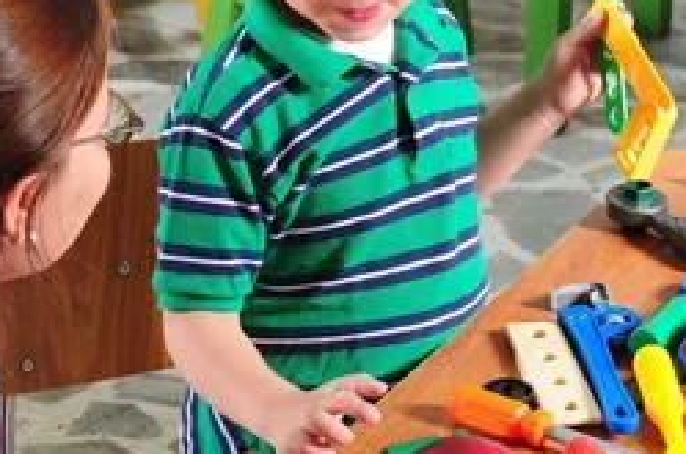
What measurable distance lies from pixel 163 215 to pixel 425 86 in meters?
0.28

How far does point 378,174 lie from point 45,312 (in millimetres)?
317

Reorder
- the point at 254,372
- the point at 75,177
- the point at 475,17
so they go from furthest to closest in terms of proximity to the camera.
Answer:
the point at 475,17, the point at 254,372, the point at 75,177

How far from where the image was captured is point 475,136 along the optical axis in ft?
6.97

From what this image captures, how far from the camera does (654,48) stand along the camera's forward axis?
14.5 feet

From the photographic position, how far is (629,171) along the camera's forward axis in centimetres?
184

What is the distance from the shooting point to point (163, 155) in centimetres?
194

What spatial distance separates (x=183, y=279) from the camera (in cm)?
190

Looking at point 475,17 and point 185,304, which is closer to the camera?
point 185,304

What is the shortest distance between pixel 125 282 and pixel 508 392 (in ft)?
1.65

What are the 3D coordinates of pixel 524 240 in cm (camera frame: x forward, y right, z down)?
(370, 29, 2)

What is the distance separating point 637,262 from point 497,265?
1.74 metres

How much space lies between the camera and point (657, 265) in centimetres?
187

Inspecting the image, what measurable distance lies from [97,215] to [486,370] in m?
0.45

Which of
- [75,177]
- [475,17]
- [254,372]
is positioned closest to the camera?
[75,177]

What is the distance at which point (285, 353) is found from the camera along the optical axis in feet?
6.68

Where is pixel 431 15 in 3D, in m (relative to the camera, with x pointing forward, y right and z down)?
(2.09, 0.08, -0.19)

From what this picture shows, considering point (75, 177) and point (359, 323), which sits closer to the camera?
point (75, 177)

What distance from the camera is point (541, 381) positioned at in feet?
5.55

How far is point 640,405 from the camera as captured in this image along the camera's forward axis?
1.68 meters

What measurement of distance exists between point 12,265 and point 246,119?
491 mm

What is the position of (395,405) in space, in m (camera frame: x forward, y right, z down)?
(1.69, 0.04, 0.13)
